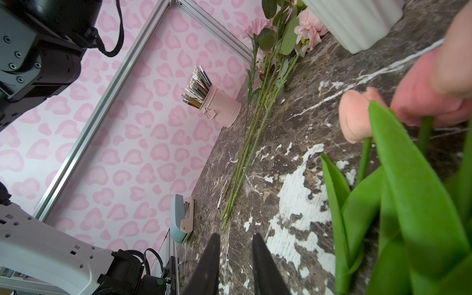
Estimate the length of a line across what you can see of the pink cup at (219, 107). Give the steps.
Real size: about 8.9 cm
Edge pixels: (212, 119), (228, 95)
Size in the image = sqrt((228 - 212)^2 + (119 - 95)^2) = 29 px
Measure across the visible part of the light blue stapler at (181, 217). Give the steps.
Real size: about 13.7 cm
Edge pixels: (181, 243), (182, 196)
Size in the image = sqrt((182 - 181)^2 + (243 - 196)^2) = 47 px
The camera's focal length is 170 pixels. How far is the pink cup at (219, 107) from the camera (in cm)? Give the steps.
Depth = focal length * real size / size in the image = 170 * 8.9 / 29 = 52.2 cm
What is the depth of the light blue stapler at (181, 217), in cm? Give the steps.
Depth = focal length * real size / size in the image = 170 * 13.7 / 47 = 49.6 cm
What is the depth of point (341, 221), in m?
0.123
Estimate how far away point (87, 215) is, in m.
0.580
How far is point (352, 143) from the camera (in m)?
0.158
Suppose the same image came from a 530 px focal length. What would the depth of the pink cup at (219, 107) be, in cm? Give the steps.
Depth = focal length * real size / size in the image = 530 * 8.9 / 29 = 162.7 cm
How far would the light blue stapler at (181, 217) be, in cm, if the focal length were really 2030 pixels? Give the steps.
Depth = focal length * real size / size in the image = 2030 * 13.7 / 47 = 591.7 cm
